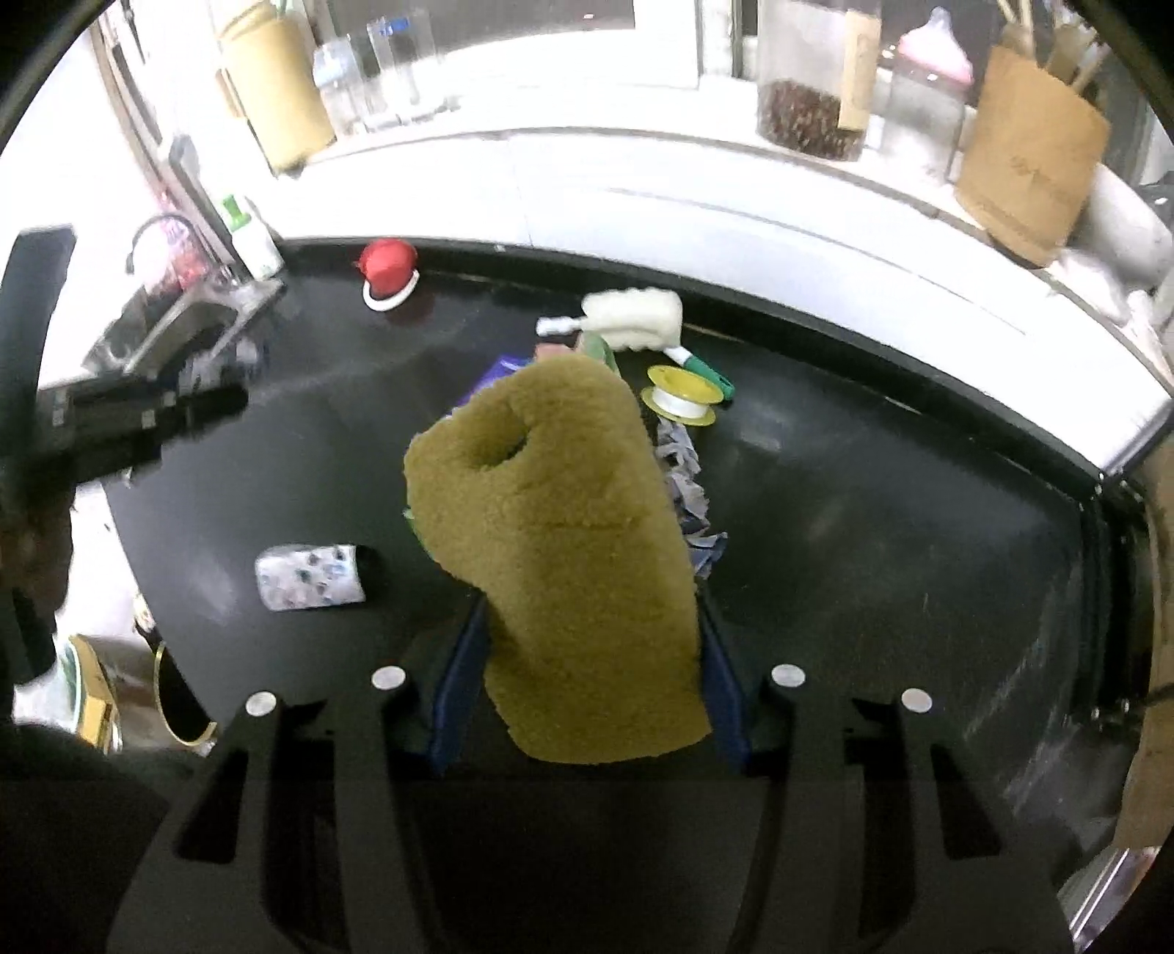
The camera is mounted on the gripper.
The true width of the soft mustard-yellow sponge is 5.1 cm.
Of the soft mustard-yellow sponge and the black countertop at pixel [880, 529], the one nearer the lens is the soft mustard-yellow sponge.
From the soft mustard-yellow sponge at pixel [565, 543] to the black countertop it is 27.4 cm.
